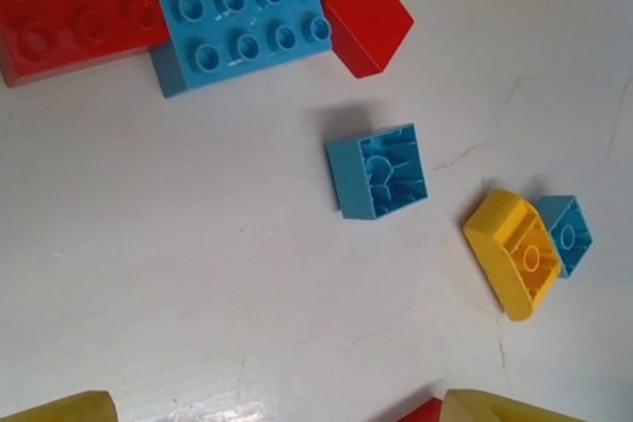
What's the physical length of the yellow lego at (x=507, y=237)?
About 59 millimetres.
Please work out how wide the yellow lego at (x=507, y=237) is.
About 37 millimetres.
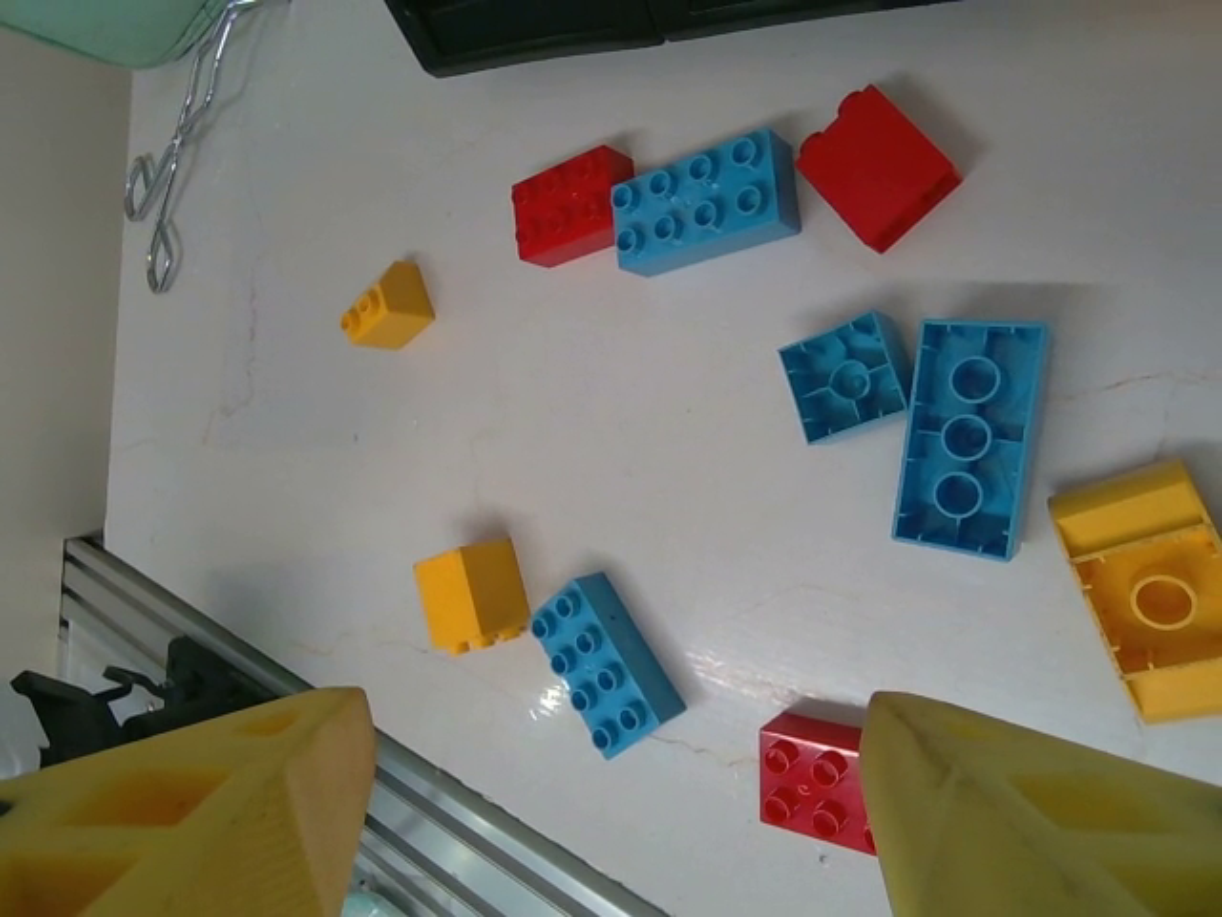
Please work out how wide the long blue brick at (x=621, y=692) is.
About 34 millimetres.
